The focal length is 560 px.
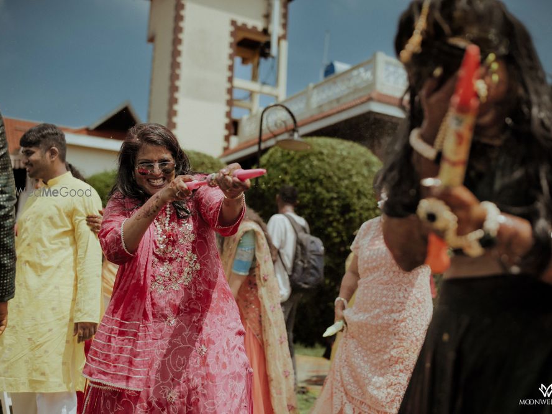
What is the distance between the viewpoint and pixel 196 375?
7.82ft

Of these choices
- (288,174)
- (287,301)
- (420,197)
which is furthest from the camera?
(288,174)

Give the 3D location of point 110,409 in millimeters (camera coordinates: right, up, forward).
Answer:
(-712, -875, 2416)

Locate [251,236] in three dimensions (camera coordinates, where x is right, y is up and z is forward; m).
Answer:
(-0.18, -0.21, 4.13)

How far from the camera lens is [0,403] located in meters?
5.48

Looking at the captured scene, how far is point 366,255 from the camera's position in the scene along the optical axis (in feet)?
11.3

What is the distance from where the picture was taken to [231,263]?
4.13 m

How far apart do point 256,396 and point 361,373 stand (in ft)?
3.23

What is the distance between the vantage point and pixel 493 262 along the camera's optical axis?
134cm

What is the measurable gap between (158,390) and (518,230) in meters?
1.73

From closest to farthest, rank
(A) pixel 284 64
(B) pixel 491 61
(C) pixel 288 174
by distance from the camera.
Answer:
(B) pixel 491 61 → (C) pixel 288 174 → (A) pixel 284 64

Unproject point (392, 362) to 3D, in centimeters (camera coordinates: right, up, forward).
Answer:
(67, -89, 321)

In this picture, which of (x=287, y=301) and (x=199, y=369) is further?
(x=287, y=301)

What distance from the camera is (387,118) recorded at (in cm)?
996

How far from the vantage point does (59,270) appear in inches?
147

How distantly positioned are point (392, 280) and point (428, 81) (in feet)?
7.11

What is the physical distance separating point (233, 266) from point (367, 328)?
120 cm

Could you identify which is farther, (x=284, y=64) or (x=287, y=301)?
(x=284, y=64)

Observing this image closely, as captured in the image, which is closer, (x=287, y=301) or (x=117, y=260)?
(x=117, y=260)

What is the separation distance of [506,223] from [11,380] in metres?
3.49

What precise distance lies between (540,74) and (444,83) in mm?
261

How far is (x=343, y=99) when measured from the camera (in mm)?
11171

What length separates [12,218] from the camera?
2.22 m
